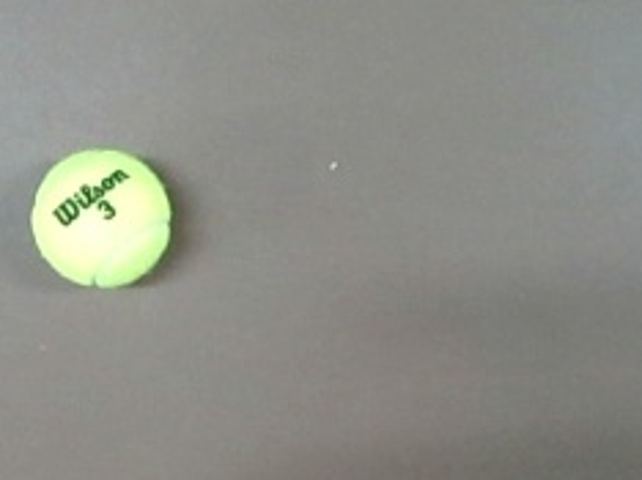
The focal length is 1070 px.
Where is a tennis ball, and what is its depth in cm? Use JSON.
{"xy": [100, 218], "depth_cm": 50.5}
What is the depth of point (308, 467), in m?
0.588
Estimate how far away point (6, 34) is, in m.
0.552
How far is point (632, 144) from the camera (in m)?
0.557
